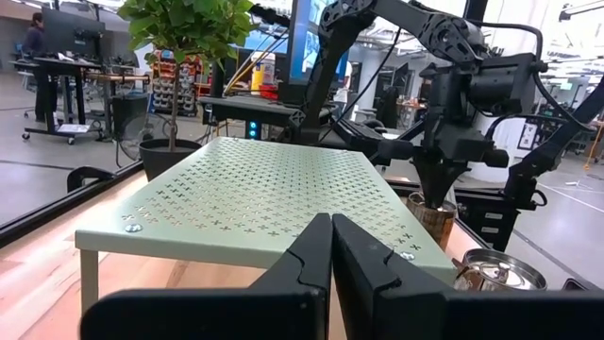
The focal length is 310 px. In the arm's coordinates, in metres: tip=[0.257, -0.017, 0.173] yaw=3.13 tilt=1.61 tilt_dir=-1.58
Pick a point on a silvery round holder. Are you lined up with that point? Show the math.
Silvery round holder: at (437, 218)
Where the gripper would land if it went straight down: (314, 338)
Gap right in the picture ~ 0.221 m
Gap up in the picture ~ 0.346 m
Picture right, in the arm's axes = (cos(yaw), sin(yaw)) = (cos(3.13), sin(3.13)) = (-1.000, 0.012)
Picture up, in the arm's axes = (-sin(yaw), cos(yaw)) = (-0.012, -1.000)
Move = gap right * picture right + gap up * picture up = 0.221 * (-1.000, 0.012) + 0.346 * (-0.012, -1.000) = (-0.225, -0.343) m
Goal = tip + move = (0.257, -0.017) + (-0.225, -0.343) = (0.032, -0.360) m
Length of the move = sqrt((-0.225)**2 + (-0.343)**2) = 0.410 m
Lined up (within 0.02 m)? 0.410 >= 0.02, so no
